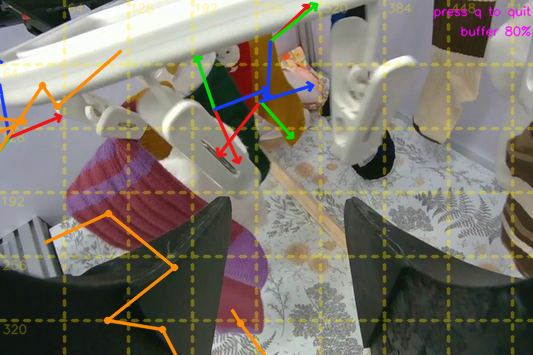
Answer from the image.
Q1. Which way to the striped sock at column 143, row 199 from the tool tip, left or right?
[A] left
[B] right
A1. A

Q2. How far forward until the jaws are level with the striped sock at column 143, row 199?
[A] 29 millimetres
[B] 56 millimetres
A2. A

